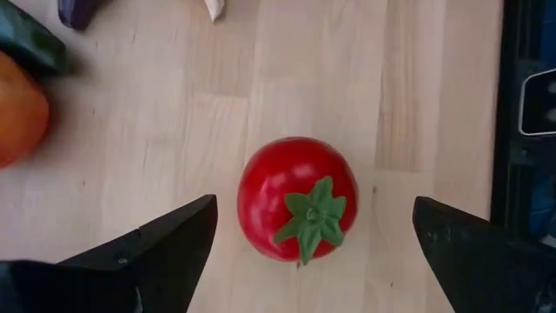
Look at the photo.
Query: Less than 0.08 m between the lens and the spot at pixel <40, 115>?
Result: No
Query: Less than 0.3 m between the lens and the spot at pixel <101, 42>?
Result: Yes
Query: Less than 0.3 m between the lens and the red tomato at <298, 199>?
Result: Yes
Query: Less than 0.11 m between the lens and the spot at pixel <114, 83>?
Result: No
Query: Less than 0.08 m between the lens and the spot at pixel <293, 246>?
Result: No
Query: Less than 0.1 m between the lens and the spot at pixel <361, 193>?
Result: No
